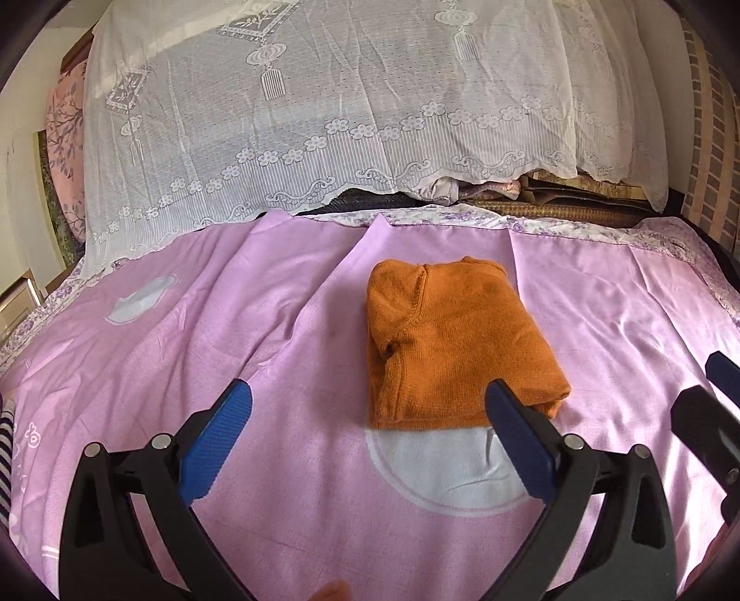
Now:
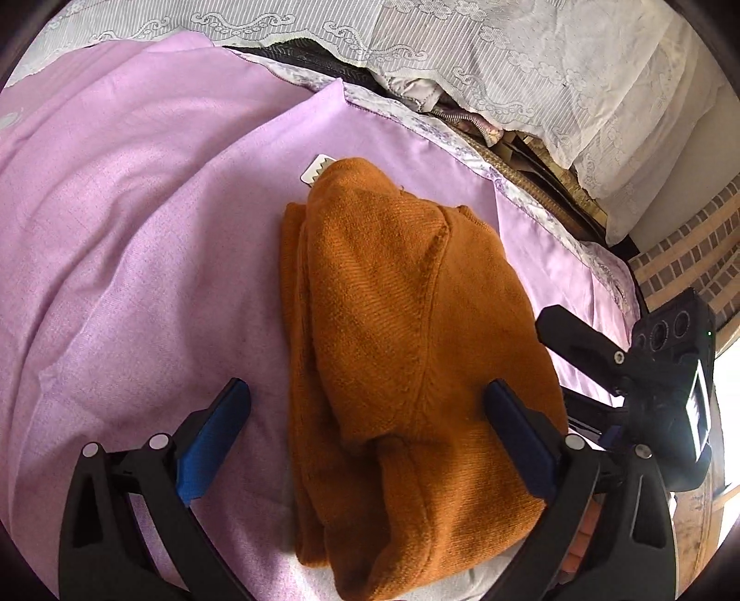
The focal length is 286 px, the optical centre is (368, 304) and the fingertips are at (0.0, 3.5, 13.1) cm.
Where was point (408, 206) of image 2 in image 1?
[403, 270]
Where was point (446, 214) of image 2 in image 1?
[426, 266]
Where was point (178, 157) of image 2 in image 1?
[303, 288]
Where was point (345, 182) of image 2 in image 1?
[376, 272]
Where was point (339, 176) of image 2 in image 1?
[375, 271]
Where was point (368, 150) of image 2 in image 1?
[412, 251]
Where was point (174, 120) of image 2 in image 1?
[293, 270]
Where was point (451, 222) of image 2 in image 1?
[429, 268]
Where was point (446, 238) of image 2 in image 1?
[424, 276]
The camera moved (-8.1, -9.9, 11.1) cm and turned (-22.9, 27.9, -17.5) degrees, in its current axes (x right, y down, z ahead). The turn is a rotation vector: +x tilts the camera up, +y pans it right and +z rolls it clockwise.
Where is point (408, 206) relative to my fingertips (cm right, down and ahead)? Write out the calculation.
Match in image 1: (403, 270)
Lens distortion: small
Corrected for the turn = (403, 270) rotated by (22.9, -27.9, 17.5) degrees = (285, 126)
Parallax in x = 285 - 408 = -123 px
Pixels from centre = 285 - 368 = -83 px
Depth = (focal length * move right - pixels from centre * move ahead) / parallax = (286 * (-8.1) - (-83) * 11.1) / (-123) = (-2316.6 - (-921.3)) / (-123) = -1395.3 / (-123) = 11.3 cm
Right of the camera ≈ 1.7 cm
Down from the camera ≈ -4.1 cm
From the fingertips = (right, down, depth) - fingertips = (1.7, -4.1, 11.3) - (0.0, 3.5, 13.1) = (1.7, -7.6, -1.8) cm
Would closing now pinch that exact spot? no
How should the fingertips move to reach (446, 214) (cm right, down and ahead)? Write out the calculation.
Match in image 1: (426, 266)
Lens distortion: small
Corrected for the turn = (426, 266) rotated by (22.9, -27.9, 17.5) degrees = (313, 134)
Parallax in x = 313 - 446 = -133 px
Pixels from centre = 313 - 368 = -55 px
Depth = (focal length * move right - pixels from centre * move ahead) / parallax = (286 * (-8.1) - (-55) * 11.1) / (-133) = (-2316.6 - (-610.5)) / (-133) = -1706.1 / (-133) = 12.8 cm
Right of the camera ≈ 3.8 cm
Down from the camera ≈ -4.3 cm
From the fingertips = (right, down, depth) - fingertips = (3.8, -4.3, 12.8) - (0.0, 3.5, 13.1) = (3.8, -7.8, -0.3) cm
Would closing now pinch that exact spot? no
